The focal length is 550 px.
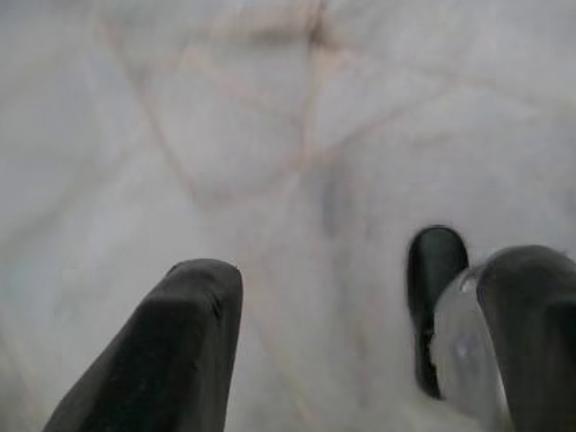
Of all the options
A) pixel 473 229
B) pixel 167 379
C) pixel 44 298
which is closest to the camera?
pixel 167 379

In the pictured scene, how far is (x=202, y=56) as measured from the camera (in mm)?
660

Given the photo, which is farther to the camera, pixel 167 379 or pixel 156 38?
pixel 156 38

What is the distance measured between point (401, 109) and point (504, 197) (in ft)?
0.503

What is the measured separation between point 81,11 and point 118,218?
0.251 m

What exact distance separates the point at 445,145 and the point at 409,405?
0.299m

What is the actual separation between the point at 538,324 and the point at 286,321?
569 mm

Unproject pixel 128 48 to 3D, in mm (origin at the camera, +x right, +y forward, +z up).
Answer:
(-188, 673, 197)

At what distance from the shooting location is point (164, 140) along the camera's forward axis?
0.663 metres

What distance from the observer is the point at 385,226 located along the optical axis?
0.621 metres

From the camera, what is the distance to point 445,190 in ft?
2.013

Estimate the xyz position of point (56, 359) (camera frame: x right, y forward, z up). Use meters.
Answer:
(-0.280, 0.674, -0.175)

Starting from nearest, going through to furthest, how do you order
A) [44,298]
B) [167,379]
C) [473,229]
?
1. [167,379]
2. [473,229]
3. [44,298]

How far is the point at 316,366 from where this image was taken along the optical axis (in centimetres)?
62.3

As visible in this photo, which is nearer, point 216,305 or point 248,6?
point 216,305

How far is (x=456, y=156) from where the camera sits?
0.614 metres

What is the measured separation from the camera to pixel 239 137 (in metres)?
0.650

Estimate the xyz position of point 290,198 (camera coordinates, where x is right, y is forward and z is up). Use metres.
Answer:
(0.004, 0.639, 0.019)

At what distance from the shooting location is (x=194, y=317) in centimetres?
7.3

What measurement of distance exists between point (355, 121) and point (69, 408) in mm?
594

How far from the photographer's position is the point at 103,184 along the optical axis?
2.203 ft

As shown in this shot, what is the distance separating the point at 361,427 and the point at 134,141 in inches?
16.80

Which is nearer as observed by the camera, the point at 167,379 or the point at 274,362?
the point at 167,379
